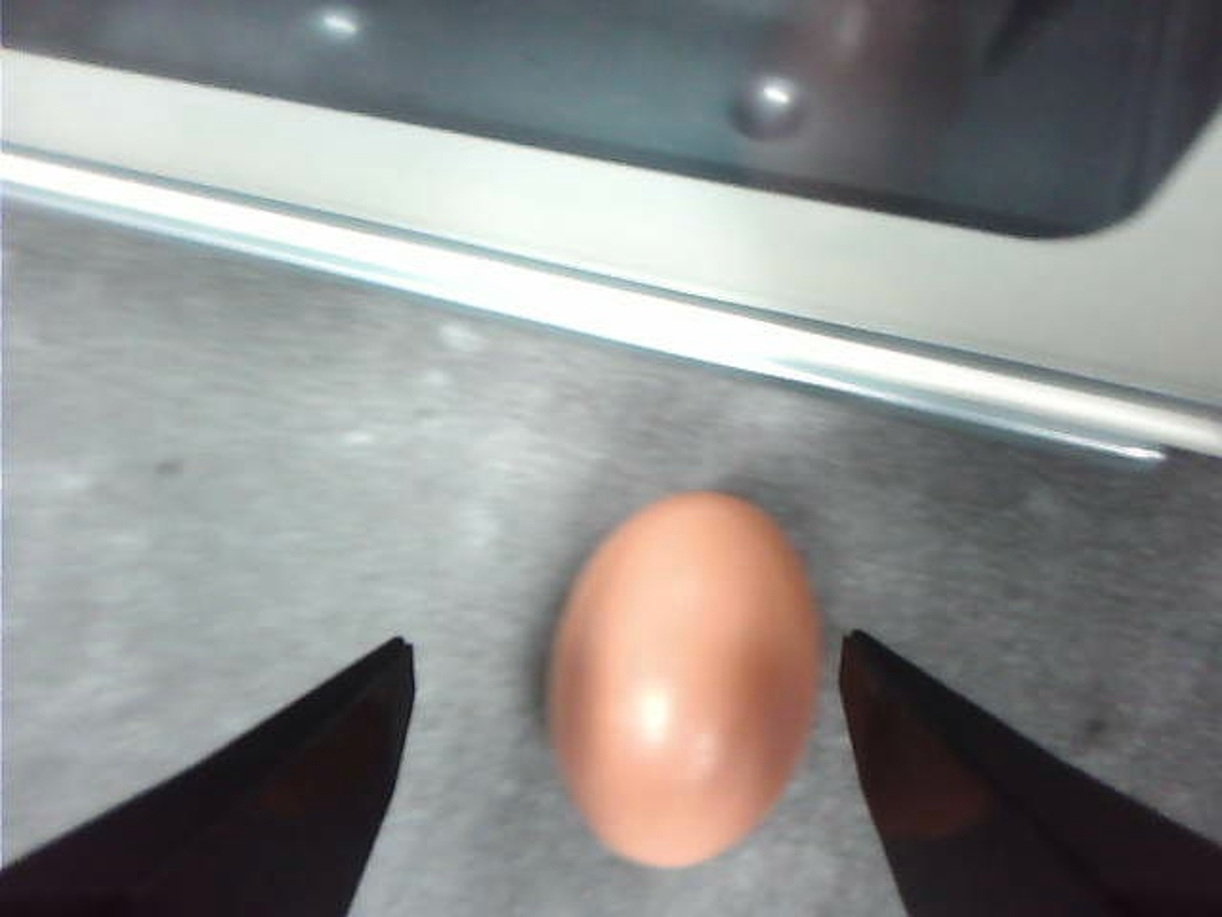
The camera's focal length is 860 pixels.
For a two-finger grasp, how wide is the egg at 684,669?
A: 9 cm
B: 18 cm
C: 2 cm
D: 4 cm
D
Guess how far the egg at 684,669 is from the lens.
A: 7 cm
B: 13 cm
B
